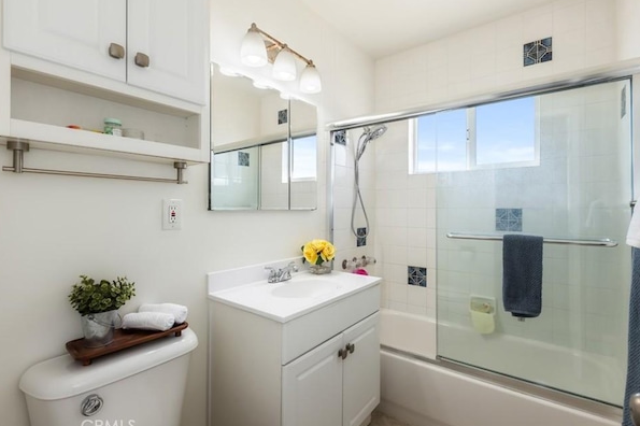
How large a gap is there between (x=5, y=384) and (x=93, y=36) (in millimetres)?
1056

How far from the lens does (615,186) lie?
1477 mm

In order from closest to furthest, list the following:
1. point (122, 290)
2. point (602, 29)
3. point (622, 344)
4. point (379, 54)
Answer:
point (122, 290) → point (622, 344) → point (602, 29) → point (379, 54)

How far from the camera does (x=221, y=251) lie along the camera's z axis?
1.50 meters

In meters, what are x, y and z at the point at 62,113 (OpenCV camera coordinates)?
(-0.83, -0.32, 1.01)

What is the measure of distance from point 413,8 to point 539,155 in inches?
48.8

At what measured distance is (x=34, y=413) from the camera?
2.97 feet

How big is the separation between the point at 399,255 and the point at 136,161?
209 centimetres

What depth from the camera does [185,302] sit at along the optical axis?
1355 mm

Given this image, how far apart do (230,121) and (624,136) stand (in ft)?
6.08

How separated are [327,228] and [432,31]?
1.69 meters

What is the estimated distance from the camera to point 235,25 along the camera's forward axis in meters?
1.57

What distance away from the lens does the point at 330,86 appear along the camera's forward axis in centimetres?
224

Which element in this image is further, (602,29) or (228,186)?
(602,29)

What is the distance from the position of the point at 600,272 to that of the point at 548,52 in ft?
4.80

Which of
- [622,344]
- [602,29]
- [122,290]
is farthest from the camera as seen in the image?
[602,29]

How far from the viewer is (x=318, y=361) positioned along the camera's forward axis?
4.33 ft

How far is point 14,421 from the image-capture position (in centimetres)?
96

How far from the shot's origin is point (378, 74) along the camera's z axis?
9.18 feet

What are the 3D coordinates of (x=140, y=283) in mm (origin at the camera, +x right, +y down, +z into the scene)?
(-689, 270, 1215)

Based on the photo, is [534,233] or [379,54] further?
[379,54]

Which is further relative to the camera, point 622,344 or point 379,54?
point 379,54

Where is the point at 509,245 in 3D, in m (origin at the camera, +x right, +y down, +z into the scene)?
(1.02, 0.17, 1.70)
